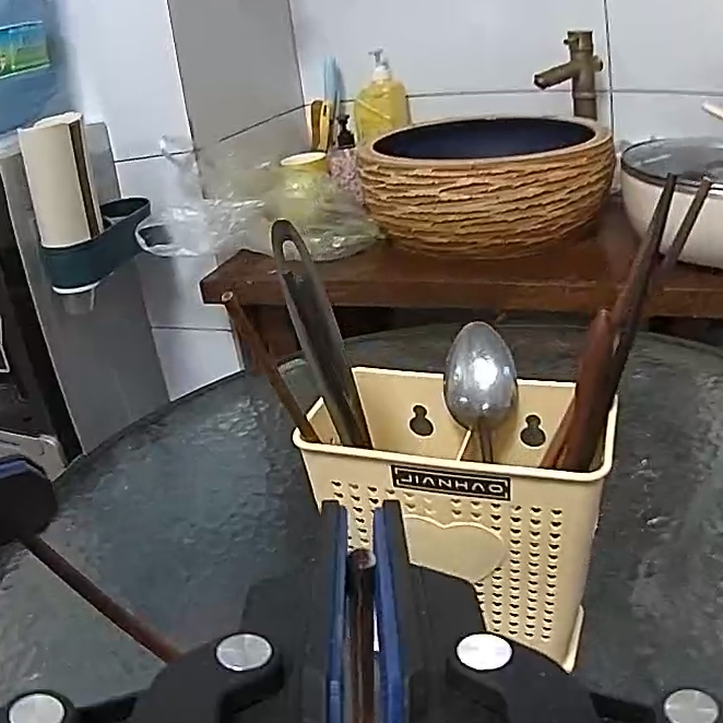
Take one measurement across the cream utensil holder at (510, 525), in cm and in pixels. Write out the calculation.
True size ≈ 13.5 cm
Edges: (309, 478), (594, 530)
Size in pixels = √((594 - 309)² + (530 - 478)²) = 290 px
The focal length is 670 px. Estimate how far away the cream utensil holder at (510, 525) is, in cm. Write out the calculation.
Distance from the camera = focal length × true size / size in pixels = 670 × 13.5 / 290 = 31.2 cm
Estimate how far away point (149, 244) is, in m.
0.955
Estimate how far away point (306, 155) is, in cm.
121.0
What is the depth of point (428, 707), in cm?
7.4
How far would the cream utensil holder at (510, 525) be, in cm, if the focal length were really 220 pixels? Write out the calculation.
Distance from the camera = focal length × true size / size in pixels = 220 × 13.5 / 290 = 10.2 cm
